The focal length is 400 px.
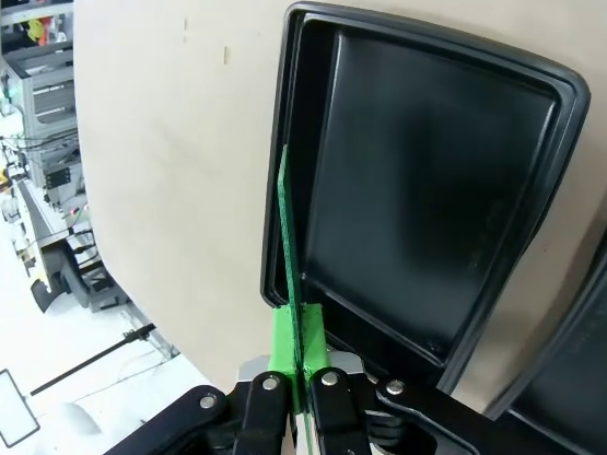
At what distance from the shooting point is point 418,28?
0.132 meters

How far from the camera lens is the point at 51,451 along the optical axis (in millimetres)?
538

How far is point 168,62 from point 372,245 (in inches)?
8.98

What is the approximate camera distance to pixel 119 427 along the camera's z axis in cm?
59.9

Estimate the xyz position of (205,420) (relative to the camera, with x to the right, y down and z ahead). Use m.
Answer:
(-0.024, 0.047, 0.086)

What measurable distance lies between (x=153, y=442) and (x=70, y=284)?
10.757ft

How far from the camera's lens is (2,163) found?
2069mm

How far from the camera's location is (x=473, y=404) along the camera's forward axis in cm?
20.9

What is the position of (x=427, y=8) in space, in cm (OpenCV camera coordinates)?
(5.5, -9.9, 15.3)

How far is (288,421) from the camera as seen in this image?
8.8 centimetres

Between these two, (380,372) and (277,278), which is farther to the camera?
(277,278)

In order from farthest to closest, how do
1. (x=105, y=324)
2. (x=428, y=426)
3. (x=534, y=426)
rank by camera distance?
(x=105, y=324) > (x=534, y=426) > (x=428, y=426)

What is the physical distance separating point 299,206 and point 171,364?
2.149ft

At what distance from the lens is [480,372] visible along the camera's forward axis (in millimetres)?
198

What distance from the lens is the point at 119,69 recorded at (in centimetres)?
36.8

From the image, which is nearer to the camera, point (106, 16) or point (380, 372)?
point (380, 372)

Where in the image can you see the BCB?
[287,221]

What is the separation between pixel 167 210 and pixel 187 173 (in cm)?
6.9
